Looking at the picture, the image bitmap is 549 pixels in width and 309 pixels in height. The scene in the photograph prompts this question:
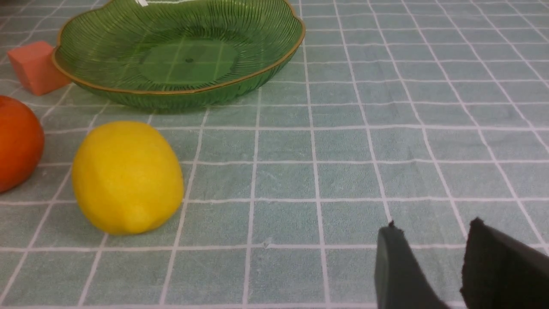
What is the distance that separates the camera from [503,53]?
44.1 centimetres

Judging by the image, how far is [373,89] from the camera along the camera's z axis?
0.392 m

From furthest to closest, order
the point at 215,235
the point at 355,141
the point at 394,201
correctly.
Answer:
the point at 355,141 → the point at 394,201 → the point at 215,235

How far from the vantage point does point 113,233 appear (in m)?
0.247

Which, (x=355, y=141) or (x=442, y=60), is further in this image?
(x=442, y=60)

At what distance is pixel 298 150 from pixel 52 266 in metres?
0.192

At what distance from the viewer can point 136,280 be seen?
23.9 cm

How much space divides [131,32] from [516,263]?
18.76 inches

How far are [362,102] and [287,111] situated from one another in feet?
0.241

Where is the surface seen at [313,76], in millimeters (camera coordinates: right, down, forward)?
(32, -90, 413)

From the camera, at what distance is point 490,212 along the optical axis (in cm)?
27.6

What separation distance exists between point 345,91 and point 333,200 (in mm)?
147

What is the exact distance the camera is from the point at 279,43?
43.1 cm

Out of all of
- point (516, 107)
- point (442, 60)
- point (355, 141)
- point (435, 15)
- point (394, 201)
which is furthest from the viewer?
point (435, 15)

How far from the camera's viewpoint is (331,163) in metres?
0.313

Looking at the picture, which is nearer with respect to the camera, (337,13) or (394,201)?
(394,201)

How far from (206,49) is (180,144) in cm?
17.2

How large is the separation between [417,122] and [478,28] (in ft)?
0.747

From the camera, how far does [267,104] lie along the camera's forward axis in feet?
1.232

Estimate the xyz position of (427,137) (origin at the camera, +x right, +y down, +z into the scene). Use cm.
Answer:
(12.5, -2.1, 33.7)

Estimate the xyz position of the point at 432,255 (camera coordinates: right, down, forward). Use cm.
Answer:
(9.6, 6.0, 25.1)

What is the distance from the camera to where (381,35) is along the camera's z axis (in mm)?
479
